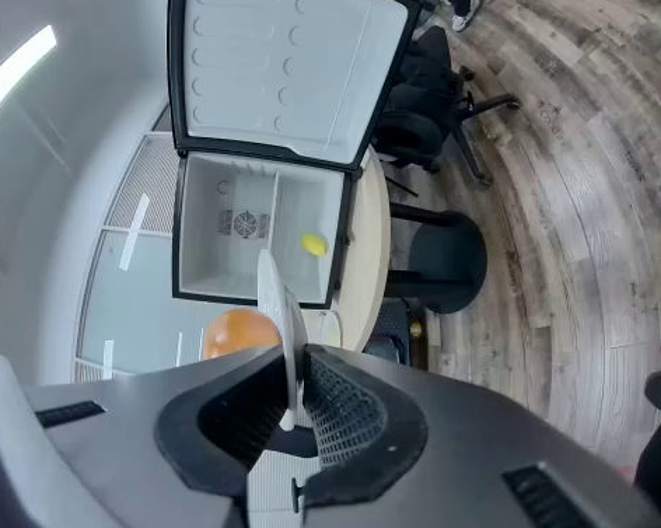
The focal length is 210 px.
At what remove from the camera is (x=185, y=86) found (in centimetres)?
25.7

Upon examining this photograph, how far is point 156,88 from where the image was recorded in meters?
1.41

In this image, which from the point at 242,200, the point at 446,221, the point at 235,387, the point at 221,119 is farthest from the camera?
the point at 446,221

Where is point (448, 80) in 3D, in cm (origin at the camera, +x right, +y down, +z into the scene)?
(39.7, -55.8, 49.3)

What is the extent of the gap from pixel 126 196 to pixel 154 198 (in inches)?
10.95

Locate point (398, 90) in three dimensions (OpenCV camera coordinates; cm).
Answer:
(22.8, -52.4, 52.5)

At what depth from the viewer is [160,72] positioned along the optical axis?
1429mm

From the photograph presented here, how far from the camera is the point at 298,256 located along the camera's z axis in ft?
2.43

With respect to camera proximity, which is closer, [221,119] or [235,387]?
[235,387]

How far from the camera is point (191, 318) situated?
1.27m

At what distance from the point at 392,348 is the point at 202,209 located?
46.52 inches

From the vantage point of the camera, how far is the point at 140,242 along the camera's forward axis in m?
1.22

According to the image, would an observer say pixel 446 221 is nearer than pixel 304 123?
No

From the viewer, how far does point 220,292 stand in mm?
514

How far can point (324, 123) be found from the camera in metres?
0.39

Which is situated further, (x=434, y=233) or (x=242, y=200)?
(x=434, y=233)

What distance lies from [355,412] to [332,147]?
1.530 ft

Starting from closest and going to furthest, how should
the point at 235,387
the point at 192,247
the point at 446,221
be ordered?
the point at 235,387 < the point at 192,247 < the point at 446,221

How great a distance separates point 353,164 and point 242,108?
0.897ft

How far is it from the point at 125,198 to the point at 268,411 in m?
2.10

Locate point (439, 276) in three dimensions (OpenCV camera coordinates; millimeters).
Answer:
(581, 72, 1095)

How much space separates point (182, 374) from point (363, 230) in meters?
0.48

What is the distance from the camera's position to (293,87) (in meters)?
0.31
